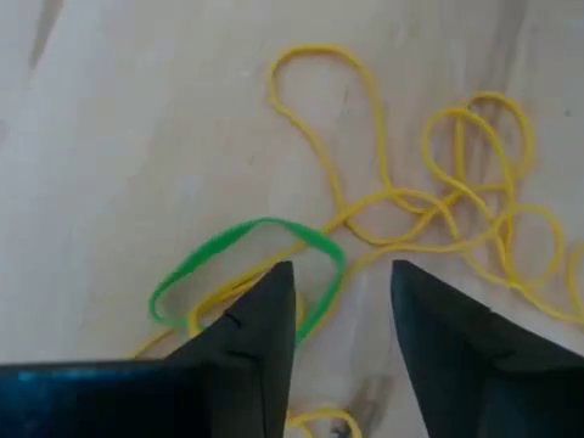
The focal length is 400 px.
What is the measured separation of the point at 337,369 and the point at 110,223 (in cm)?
9.1

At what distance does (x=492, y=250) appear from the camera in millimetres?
150

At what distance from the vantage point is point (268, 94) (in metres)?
0.145

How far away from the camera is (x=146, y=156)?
0.450ft

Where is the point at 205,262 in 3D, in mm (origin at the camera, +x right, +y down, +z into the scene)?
(-29, 15, 136)

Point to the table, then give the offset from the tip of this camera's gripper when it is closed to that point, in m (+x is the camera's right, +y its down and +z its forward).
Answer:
(68, 146), offset (-0.089, -0.042, 0.025)

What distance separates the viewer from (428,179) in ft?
0.491

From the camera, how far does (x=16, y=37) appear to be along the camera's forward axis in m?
0.136

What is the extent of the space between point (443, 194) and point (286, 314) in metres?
0.092

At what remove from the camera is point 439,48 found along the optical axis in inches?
6.16

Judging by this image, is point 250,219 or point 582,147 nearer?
point 250,219

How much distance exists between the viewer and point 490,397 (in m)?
0.059

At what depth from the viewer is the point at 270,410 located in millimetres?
75

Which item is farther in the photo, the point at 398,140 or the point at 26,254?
the point at 398,140

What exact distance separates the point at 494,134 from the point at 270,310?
126 mm

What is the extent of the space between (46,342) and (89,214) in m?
0.042

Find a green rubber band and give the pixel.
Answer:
(243,270)

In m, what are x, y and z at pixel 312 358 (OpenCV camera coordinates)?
(0.007, 0.048, 0.136)
